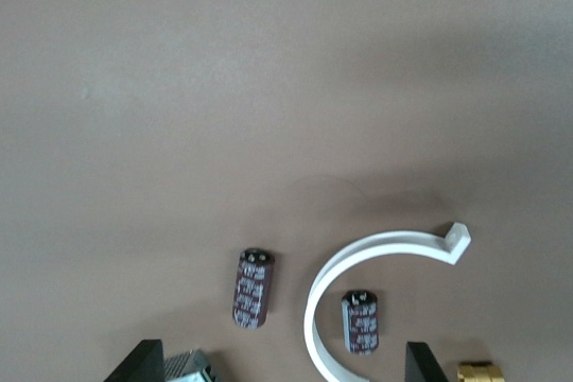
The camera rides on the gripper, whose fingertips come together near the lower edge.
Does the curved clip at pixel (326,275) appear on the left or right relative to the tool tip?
Right.
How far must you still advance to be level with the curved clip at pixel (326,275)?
16.5 cm.
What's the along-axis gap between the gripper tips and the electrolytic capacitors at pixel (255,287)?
16.7 cm.
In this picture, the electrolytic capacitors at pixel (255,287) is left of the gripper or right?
Left.
